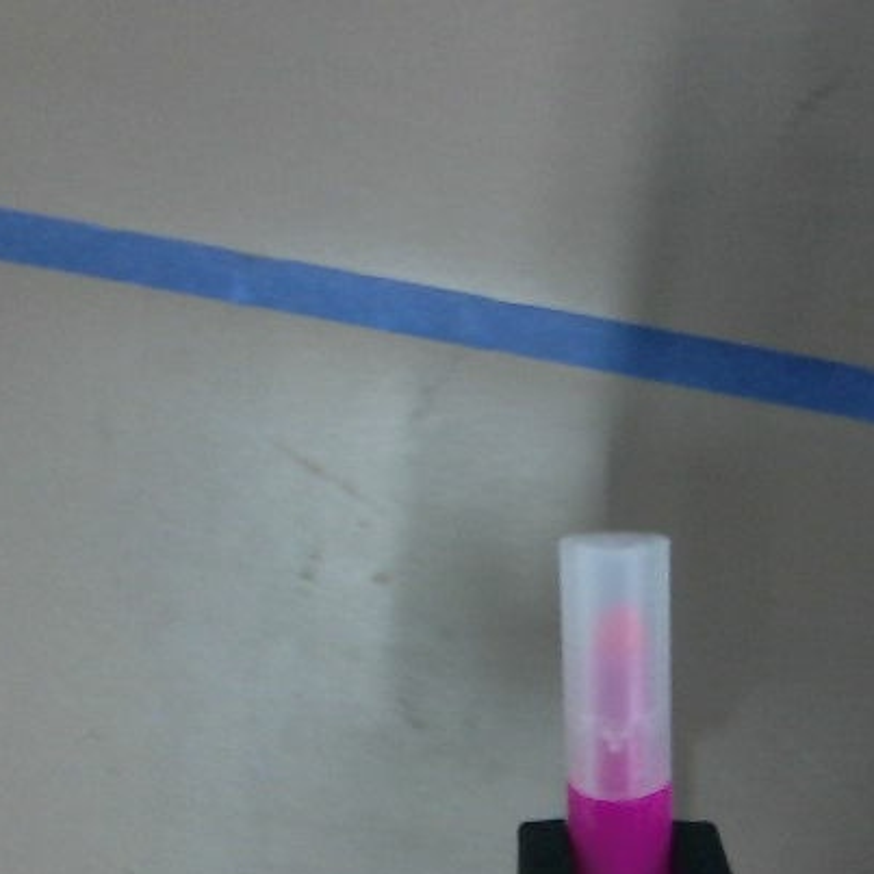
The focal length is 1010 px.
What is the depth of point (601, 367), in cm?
18.4
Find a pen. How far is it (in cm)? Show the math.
Pixel: (612, 573)
Edges: (569, 788), (668, 785)
Apparent size = √((668 - 569)² + (788 - 785)²) = 99 px
Actual size ≈ 1.4 cm
Depth = focal length · actual size / apparent size = 1010 · 1.4 / 99 = 14.3 cm
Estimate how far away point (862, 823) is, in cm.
19.7
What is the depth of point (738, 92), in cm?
17.6
